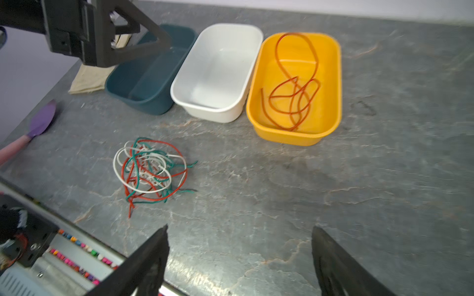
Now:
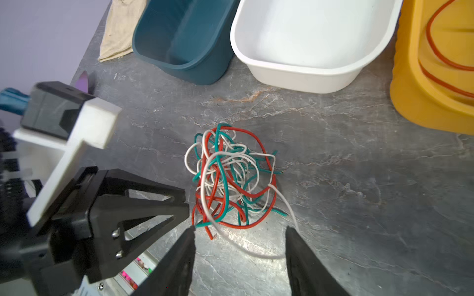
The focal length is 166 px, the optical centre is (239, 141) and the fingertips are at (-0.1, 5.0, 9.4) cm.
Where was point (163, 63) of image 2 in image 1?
[126, 99]
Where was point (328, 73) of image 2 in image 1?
[218, 111]
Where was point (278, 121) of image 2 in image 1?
[199, 138]
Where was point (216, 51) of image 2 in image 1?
[164, 95]
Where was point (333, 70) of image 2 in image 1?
[220, 109]
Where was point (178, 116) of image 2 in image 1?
[133, 135]
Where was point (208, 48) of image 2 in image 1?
[158, 92]
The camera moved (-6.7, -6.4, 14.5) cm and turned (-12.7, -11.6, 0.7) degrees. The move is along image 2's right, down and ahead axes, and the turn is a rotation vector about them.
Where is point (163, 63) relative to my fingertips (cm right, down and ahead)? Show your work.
Match in image 1: (126, 99)
Lens distortion: small
Without the rotation = (126, 99) rotated by (12.7, 11.6, -0.7) degrees = (163, 65)
Shift in y = 65 - 63 = 2 px, too small to triangulate
Depth: about 23.1 cm
Right of the camera: about -10.6 cm
Down from the camera: about -10.2 cm
From the fingertips = (right, down, depth) - fingertips = (-10.6, -10.2, 23.1) - (-0.1, 5.0, 9.4) = (-10.5, -15.2, 13.7) cm
Would closing now pinch that exact spot? no
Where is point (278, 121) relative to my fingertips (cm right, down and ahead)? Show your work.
Match in image 1: (199, 138)
Lens distortion: small
Without the rotation = (199, 138) rotated by (12.7, 11.6, -0.7) degrees = (233, 101)
Shift in x = 233 - 278 = -45 px
Pixels from centre = 233 - 239 = -6 px
Depth = (focal length * move right - pixels from centre * move ahead) / shift = (166 * (-6.7) - (-6) * 14.5) / (-45) = (-1112.2 - (-87)) / (-45) = -1025.2 / (-45) = 22.8 cm
Right of the camera = (x - centre x) * depth / focal length = (278 - 239) * 22.8 / 166 = 5.4 cm
Down from the camera = (y - centre y) * depth / focal length = (121 - 141) * 22.8 / 166 = -2.7 cm
From the fingertips = (right, down, depth) - fingertips = (5.4, -2.7, 22.8) - (-0.1, 5.0, 9.4) = (5.5, -7.7, 13.4) cm
Would closing now pinch that exact spot? no
